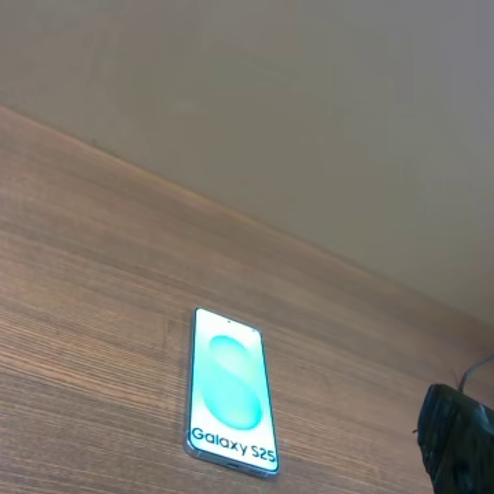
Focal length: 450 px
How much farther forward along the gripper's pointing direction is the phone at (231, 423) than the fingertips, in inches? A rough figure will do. Still 6 in.
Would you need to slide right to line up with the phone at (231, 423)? Yep.
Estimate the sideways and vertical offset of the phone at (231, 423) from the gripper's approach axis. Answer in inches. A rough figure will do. Shift 1 in right and 7 in down.
